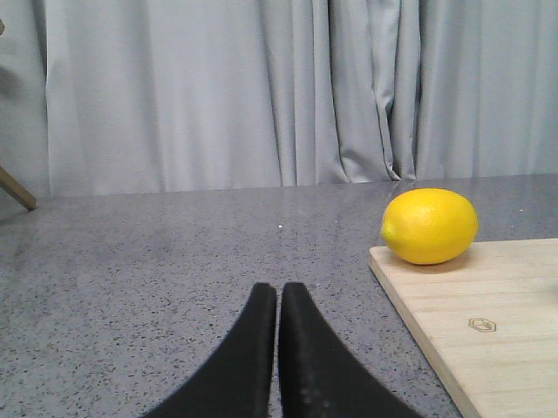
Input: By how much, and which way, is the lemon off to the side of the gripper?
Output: 12.3 centimeters right
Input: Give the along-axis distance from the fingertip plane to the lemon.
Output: 21.1 centimeters
